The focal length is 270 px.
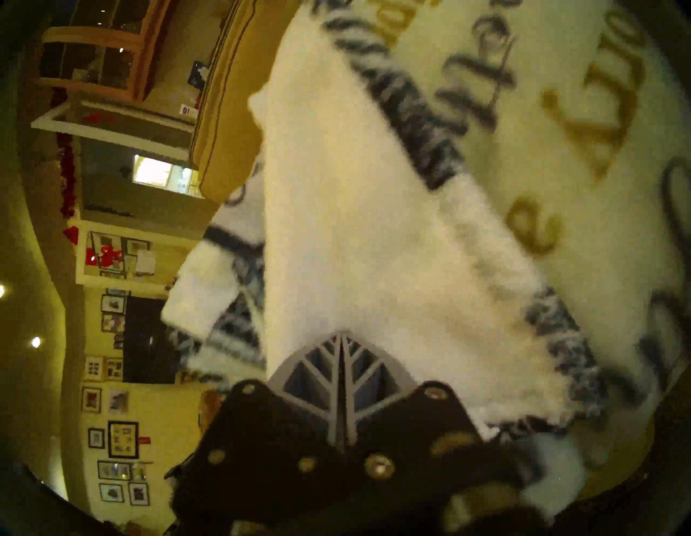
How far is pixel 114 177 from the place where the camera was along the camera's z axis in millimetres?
2828

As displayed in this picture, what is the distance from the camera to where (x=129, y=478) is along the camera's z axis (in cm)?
285.9

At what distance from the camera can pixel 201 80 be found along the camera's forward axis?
169.3cm

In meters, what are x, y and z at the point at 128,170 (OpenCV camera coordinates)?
(-2.596, -1.157, 2.823)

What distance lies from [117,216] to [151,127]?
158.8 cm

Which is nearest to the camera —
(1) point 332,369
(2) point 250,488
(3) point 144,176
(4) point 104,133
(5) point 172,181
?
(2) point 250,488

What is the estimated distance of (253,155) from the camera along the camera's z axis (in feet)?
2.137

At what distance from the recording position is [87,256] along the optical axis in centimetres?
266.8

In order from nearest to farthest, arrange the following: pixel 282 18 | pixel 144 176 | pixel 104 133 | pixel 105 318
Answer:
pixel 282 18 < pixel 104 133 < pixel 144 176 < pixel 105 318

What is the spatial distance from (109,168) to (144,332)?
2386mm

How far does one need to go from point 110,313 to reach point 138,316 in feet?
2.522

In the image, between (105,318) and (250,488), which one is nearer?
(250,488)

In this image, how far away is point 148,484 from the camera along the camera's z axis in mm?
2967

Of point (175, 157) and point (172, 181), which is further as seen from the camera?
point (172, 181)

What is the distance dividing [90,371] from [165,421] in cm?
143.7

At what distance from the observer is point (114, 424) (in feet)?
10.439

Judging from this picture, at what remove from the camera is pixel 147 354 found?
368.4 centimetres

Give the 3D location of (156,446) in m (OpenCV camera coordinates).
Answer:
(-2.800, 2.748, 3.345)

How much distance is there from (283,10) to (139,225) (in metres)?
3.326

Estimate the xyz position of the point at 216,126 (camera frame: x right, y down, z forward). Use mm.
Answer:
(-326, -364, 644)

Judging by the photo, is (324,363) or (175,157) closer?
(324,363)

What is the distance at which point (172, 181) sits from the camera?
10.884 ft

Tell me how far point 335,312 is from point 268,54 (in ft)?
2.012
